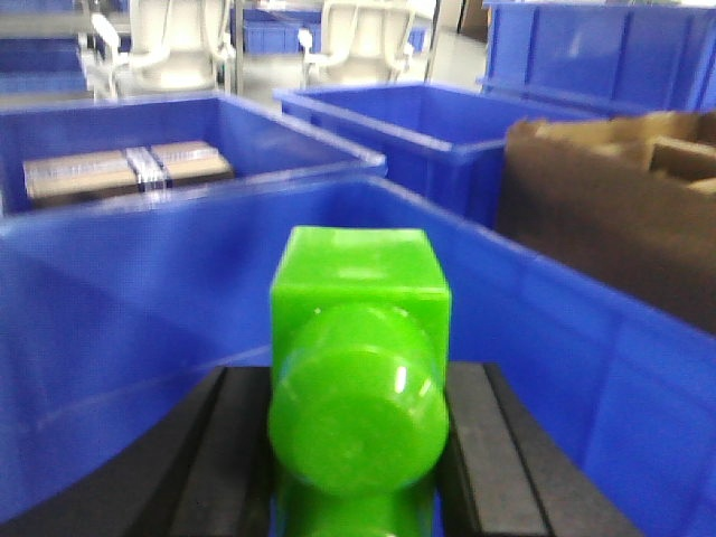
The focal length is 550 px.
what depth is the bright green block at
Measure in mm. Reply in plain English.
I'd say 95 millimetres.
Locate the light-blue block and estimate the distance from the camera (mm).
I'd need a view that shows the light-blue block, and this one doesn't.
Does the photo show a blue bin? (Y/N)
Y
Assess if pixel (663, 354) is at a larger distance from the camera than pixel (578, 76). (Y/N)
N
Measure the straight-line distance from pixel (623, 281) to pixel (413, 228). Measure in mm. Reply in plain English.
About 201 millimetres, straight-line.
